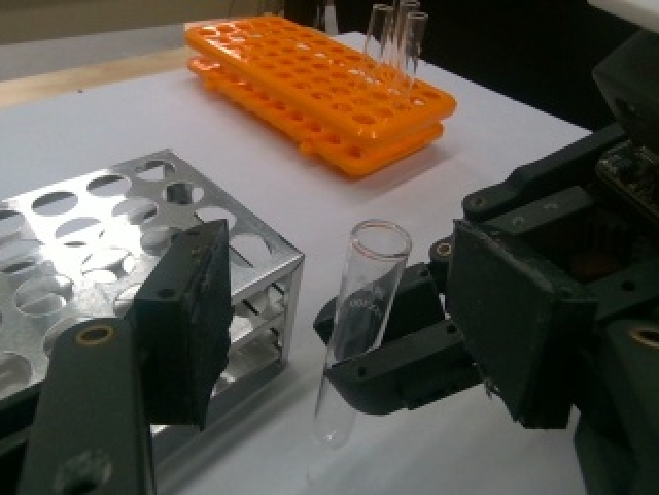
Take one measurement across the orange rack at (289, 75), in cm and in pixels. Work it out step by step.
True size ~ 24.7 cm
Edges: (186, 33), (422, 145)
Size in pixels = sqrt((422 - 186)**2 + (145 - 33)**2) = 261 px
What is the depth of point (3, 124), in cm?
36.2
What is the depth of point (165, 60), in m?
0.53
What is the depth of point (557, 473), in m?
0.20
